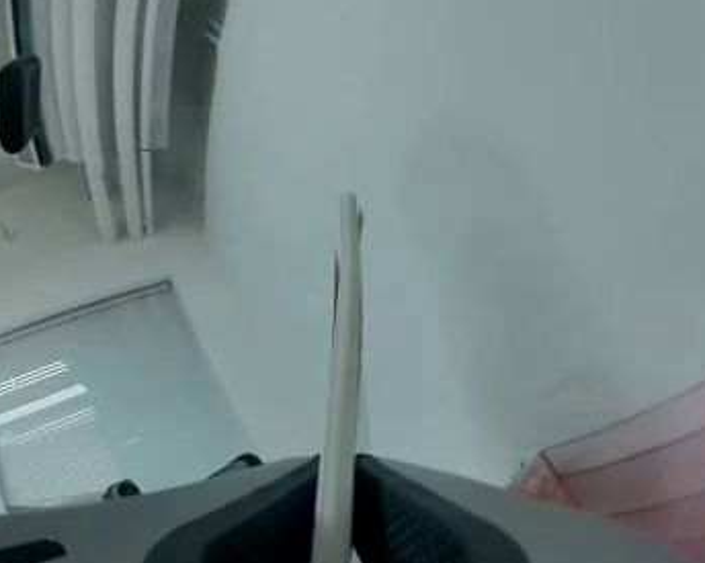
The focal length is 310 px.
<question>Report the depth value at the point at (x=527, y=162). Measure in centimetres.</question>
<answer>Around 40.5 centimetres.</answer>
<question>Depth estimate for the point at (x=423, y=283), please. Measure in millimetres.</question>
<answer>About 595 millimetres.</answer>
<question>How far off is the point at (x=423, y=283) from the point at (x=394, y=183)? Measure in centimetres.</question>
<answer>Looks like 20.2 centimetres.</answer>
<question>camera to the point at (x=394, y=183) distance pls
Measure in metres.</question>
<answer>Roughly 0.588 metres from the viewpoint.</answer>
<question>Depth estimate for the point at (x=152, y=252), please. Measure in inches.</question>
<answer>Depth: 58.0 inches.</answer>
